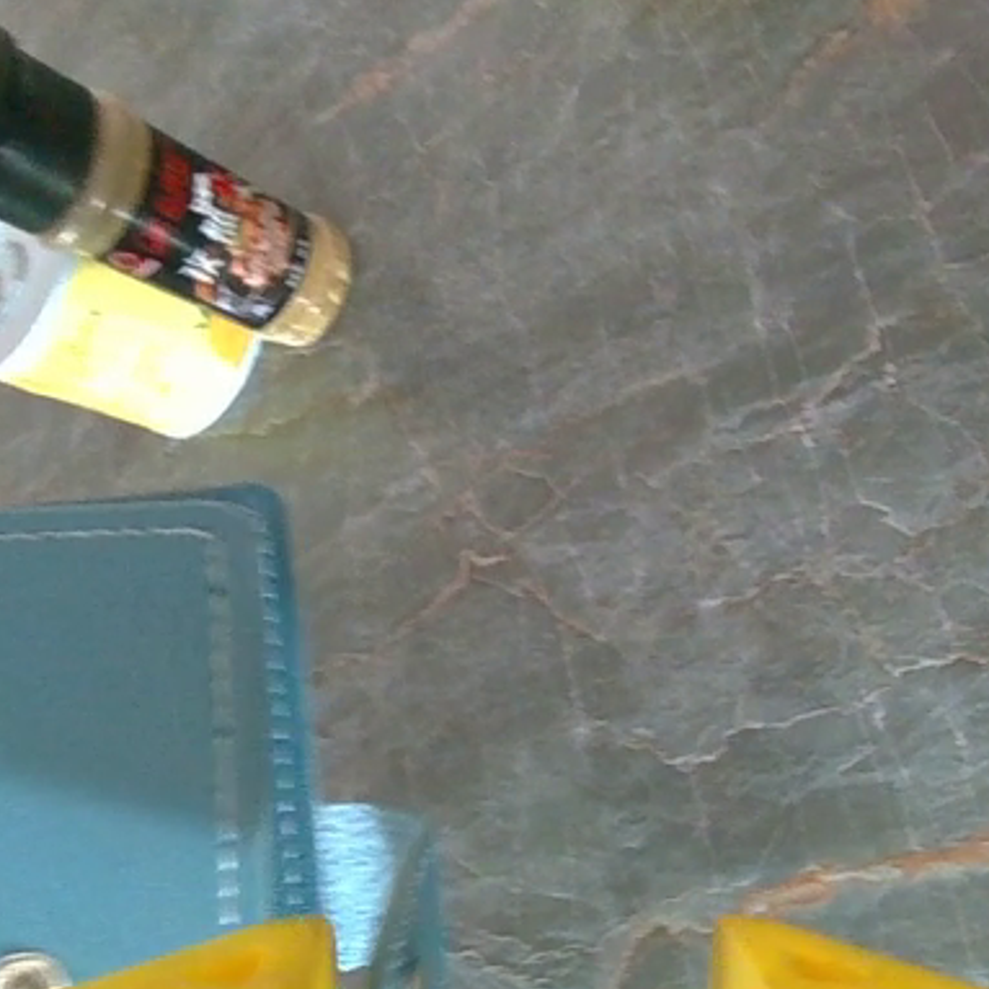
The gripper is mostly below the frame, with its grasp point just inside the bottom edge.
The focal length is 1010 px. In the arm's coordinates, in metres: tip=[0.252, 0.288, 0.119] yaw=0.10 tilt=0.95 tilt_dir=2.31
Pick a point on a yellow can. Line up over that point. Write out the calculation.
Yellow can: at (55, 324)
Going straight down, the gripper lands at: (909, 911)
Offset right in the image ≈ -0.193 m
Offset up in the image ≈ 0.148 m
Image right, in the arm's axes = (cos(yaw), sin(yaw)) = (cos(0.10), sin(0.10)) = (0.995, 0.100)
Image up, in the arm's axes = (-sin(yaw), cos(yaw)) = (-0.100, 0.995)
Move = offset right × image right + offset up × image up = -0.193 × (0.995, 0.100) + 0.148 × (-0.100, 0.995) = (-0.207, 0.128) m
Target = tip + move = (0.252, 0.288) + (-0.207, 0.128) = (0.045, 0.416) m
Distance to move = √((-0.207)² + 0.128²) = 0.243 m
Already lined up (within 0.02 m)? 0.243 ≥ 0.02, so no
